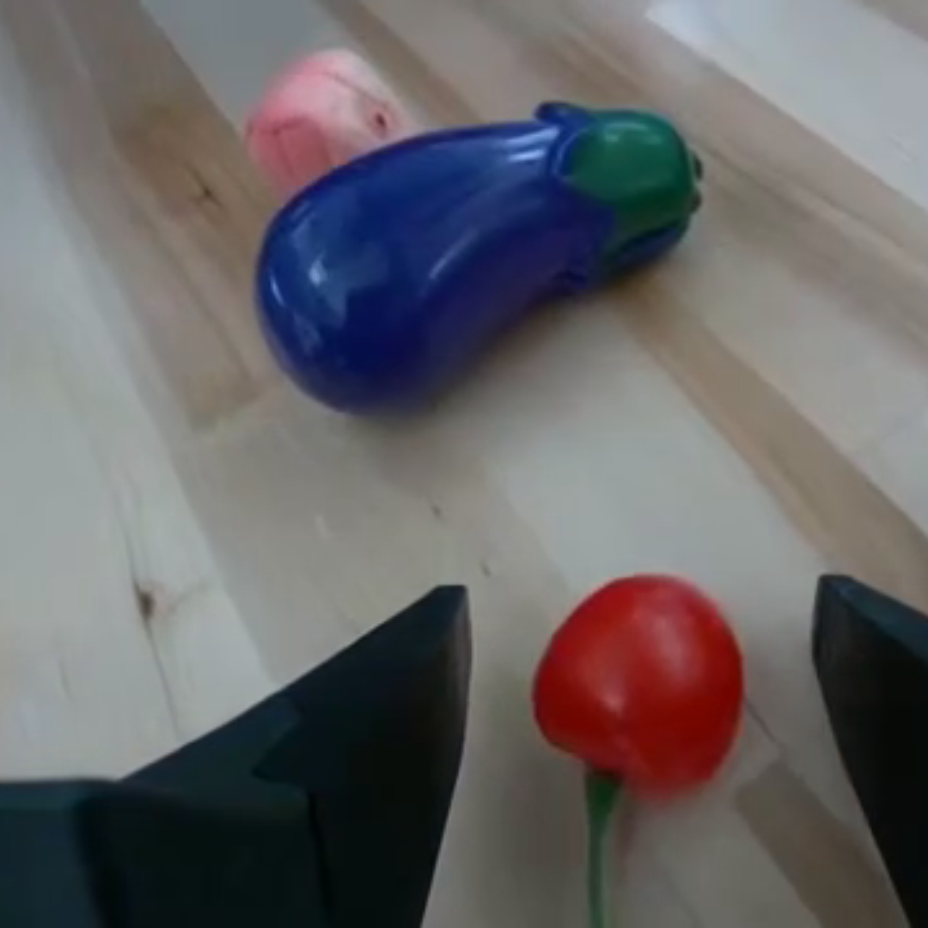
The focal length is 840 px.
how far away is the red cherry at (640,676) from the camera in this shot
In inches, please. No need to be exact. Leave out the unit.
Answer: 4
